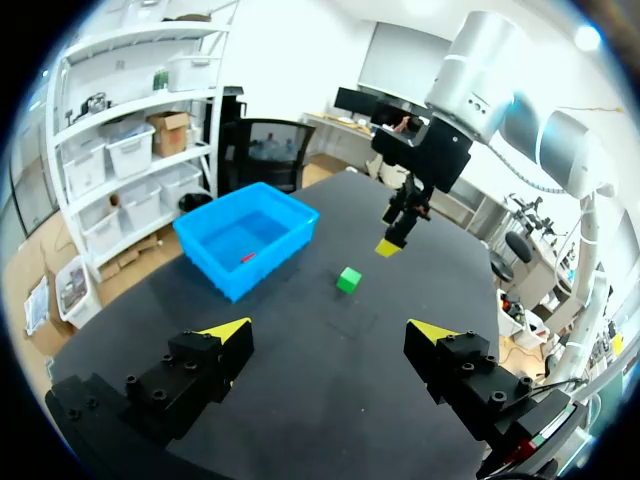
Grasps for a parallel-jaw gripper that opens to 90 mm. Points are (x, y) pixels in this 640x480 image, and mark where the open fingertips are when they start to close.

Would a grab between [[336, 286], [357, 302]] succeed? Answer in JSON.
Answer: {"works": false, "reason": "finger_hits_object"}

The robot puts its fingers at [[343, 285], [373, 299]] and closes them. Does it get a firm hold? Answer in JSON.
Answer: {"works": false, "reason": "finger_hits_object"}

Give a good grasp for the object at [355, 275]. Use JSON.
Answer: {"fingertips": [[335, 276], [359, 290]]}

